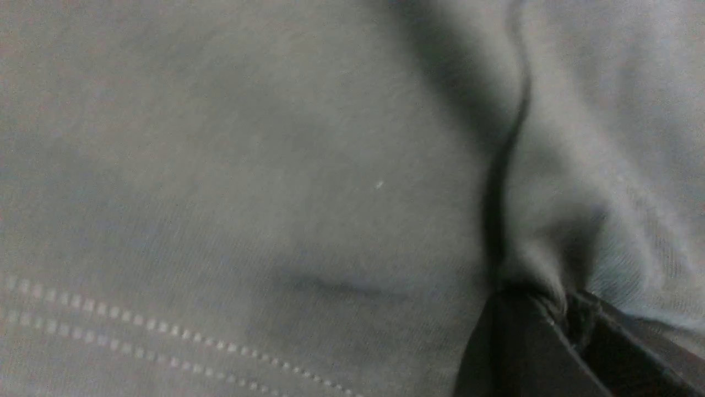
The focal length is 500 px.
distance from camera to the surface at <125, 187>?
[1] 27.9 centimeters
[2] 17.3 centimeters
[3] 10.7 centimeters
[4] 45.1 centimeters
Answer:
3
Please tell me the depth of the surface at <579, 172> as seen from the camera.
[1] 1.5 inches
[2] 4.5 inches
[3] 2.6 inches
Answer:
2
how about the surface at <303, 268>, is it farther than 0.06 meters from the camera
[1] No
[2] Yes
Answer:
2
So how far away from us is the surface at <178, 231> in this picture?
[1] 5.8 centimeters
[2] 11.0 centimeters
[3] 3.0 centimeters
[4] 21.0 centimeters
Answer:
2
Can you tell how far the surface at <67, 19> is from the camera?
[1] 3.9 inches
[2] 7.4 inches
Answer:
1
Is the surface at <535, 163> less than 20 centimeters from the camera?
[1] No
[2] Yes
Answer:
2
